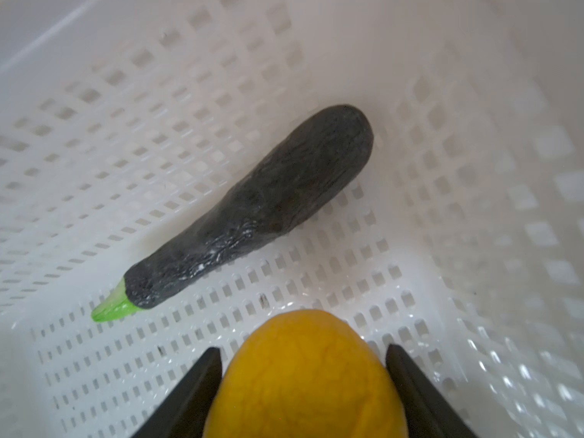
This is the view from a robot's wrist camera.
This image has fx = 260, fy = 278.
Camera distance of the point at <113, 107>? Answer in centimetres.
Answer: 8.5 cm
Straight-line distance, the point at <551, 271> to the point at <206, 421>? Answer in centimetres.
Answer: 11.1 cm
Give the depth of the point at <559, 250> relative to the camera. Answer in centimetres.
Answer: 6.7 cm
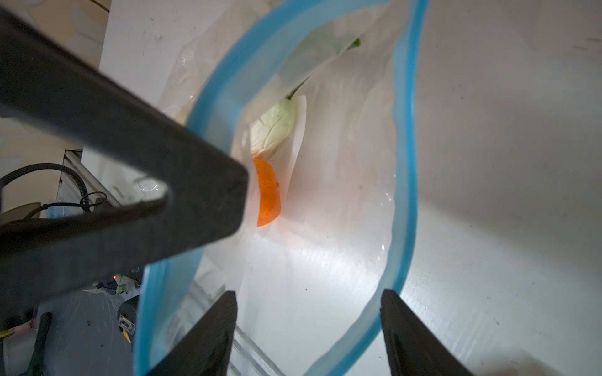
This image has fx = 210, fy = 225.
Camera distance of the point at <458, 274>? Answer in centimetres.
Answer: 17.2 cm
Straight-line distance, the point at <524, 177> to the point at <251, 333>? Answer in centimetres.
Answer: 31.2 cm
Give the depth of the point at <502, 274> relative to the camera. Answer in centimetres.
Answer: 16.0 cm
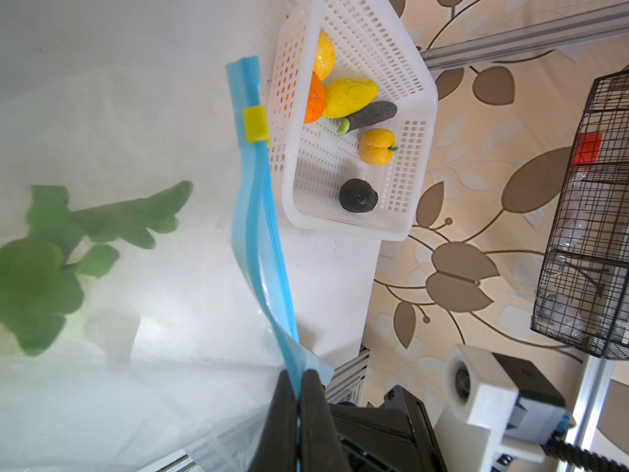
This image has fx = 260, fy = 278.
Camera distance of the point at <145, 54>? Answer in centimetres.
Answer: 23.2 cm
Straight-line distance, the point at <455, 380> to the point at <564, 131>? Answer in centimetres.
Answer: 59.6 cm
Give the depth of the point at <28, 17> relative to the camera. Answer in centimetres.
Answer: 17.5 cm
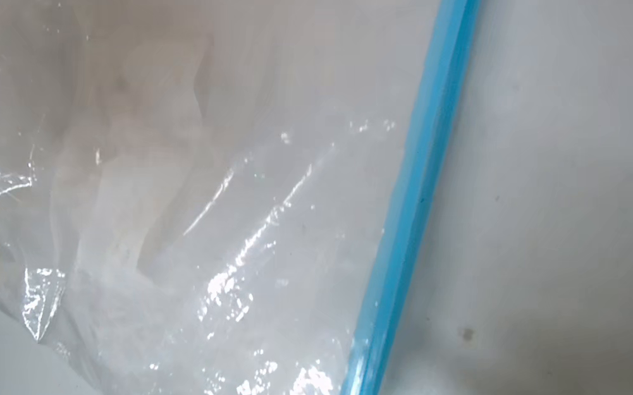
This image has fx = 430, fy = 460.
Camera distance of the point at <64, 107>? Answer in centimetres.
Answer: 28.6 cm
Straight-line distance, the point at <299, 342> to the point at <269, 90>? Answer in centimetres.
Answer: 10.5 cm
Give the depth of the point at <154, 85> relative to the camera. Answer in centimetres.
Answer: 23.8 cm
